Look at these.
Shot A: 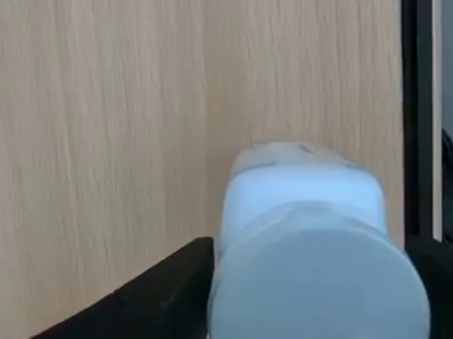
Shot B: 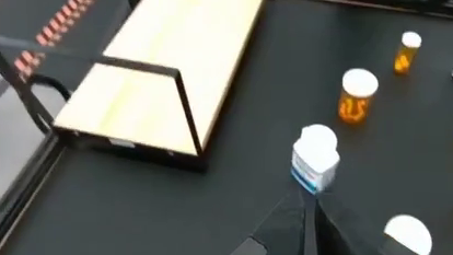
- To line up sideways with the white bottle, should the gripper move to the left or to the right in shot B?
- right
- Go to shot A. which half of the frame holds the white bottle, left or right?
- right
